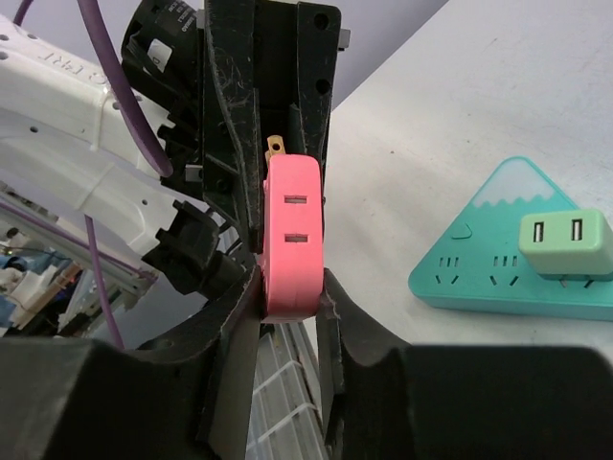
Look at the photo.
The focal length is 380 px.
Who is nearer to the camera, the teal power strip at x=498, y=269 or the green adapter at x=565, y=242? Answer: the green adapter
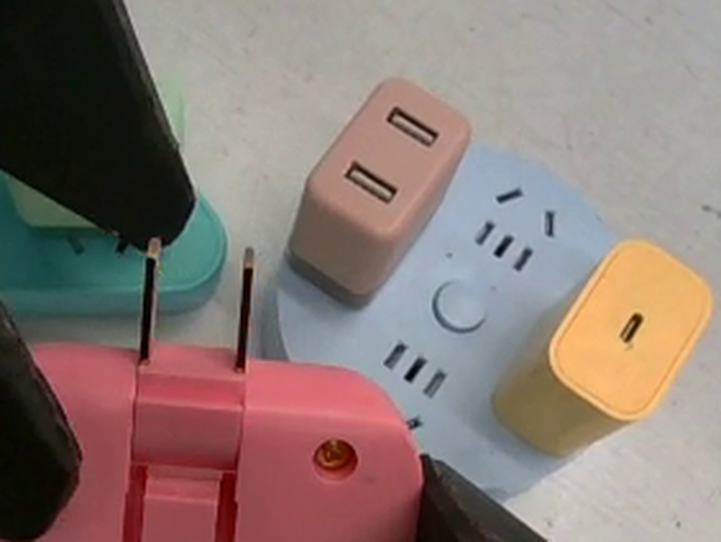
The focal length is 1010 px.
Who is nearer to the camera, the round strip at x=364, y=328 or the pink plug at x=180, y=535? Answer: the pink plug
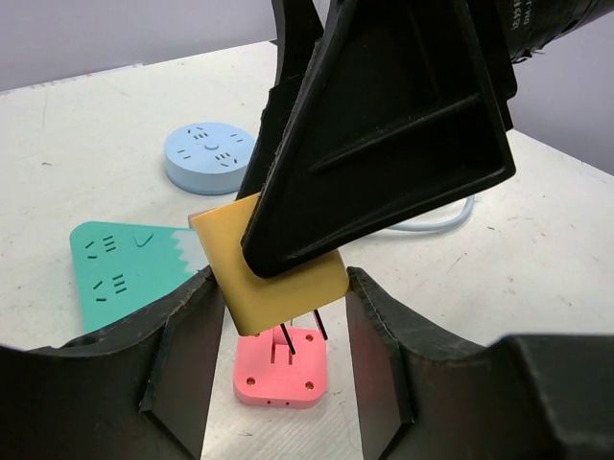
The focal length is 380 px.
Who is nearer to the camera, the round blue socket at x=208, y=156 or the yellow plug at x=278, y=287? Answer: the yellow plug
